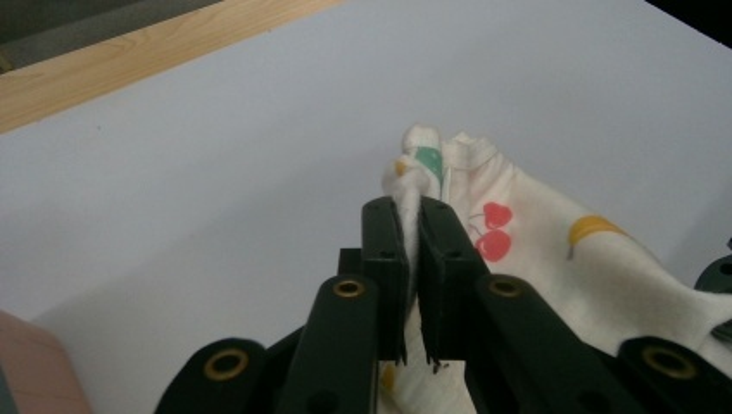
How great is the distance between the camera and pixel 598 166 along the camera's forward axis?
0.305 metres

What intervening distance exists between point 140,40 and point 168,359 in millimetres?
313

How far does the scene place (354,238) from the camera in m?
0.255

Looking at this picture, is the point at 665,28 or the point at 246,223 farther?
the point at 665,28

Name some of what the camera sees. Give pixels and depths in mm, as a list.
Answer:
- garment [520, 233]: 139 mm

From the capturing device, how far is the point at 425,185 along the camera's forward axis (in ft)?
0.339

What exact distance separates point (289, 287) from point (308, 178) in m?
0.082

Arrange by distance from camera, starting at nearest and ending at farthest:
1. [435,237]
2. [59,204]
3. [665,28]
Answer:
[435,237] → [59,204] → [665,28]

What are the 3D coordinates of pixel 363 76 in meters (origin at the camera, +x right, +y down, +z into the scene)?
(-0.003, -0.117, 0.334)

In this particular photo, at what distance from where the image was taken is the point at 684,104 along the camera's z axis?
1.153 feet

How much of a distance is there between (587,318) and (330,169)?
20.8 cm

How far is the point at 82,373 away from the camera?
0.665 feet

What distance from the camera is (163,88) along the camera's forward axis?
30.8cm

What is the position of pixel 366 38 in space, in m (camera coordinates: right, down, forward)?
(0.000, -0.163, 0.361)

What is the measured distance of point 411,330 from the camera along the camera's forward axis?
0.295ft

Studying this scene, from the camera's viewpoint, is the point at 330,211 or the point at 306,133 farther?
the point at 306,133

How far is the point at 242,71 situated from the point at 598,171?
310 mm

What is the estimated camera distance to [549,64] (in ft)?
1.196
